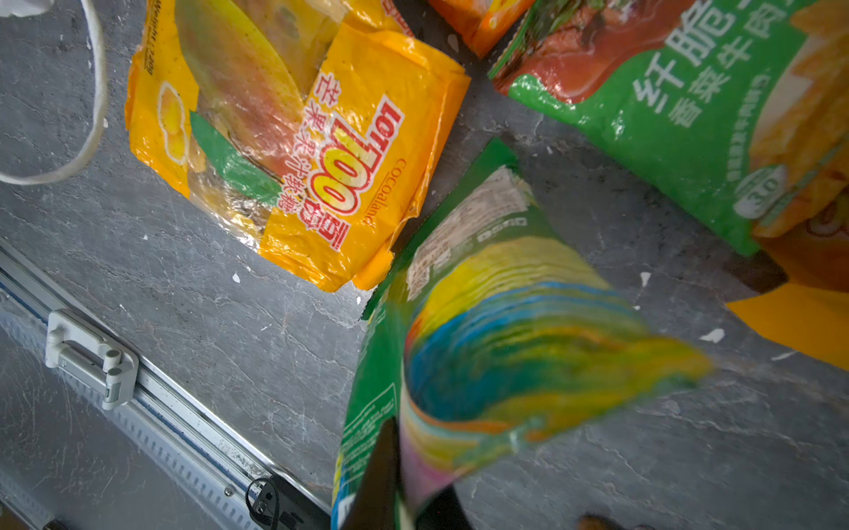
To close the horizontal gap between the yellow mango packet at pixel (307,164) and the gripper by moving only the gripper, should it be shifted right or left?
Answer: Left.
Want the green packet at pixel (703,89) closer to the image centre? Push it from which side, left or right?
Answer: Right.
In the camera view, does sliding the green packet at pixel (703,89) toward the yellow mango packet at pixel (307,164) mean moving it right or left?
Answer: Left.
